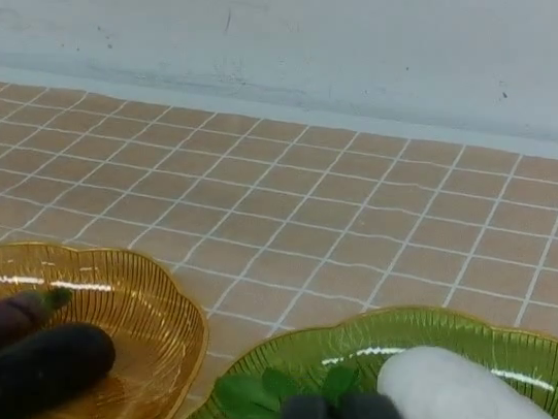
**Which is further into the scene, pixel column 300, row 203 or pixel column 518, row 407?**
pixel column 300, row 203

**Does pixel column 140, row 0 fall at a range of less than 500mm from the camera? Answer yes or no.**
no

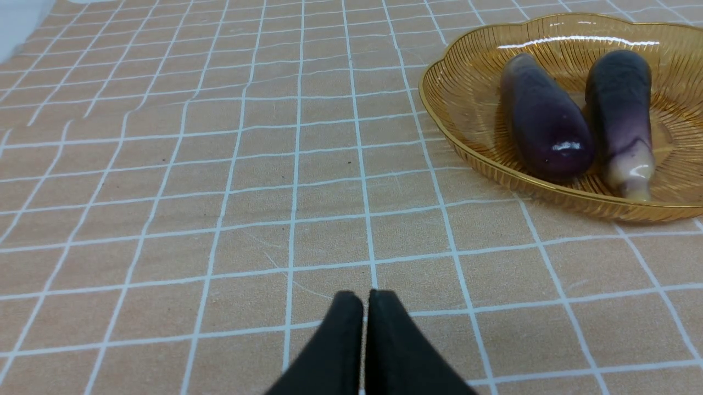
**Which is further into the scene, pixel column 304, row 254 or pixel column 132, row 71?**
pixel column 132, row 71

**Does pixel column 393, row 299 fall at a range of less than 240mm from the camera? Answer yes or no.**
yes

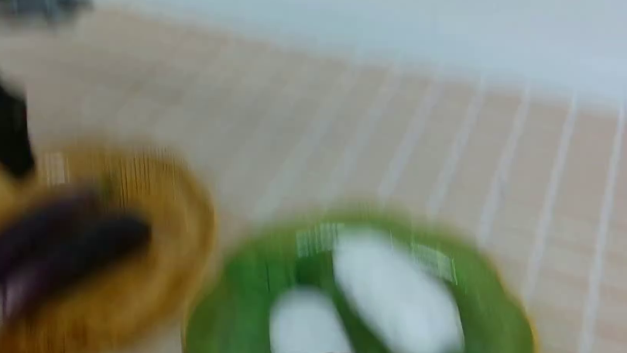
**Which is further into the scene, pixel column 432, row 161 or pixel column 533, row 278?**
pixel column 432, row 161

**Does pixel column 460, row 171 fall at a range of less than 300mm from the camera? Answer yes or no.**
no

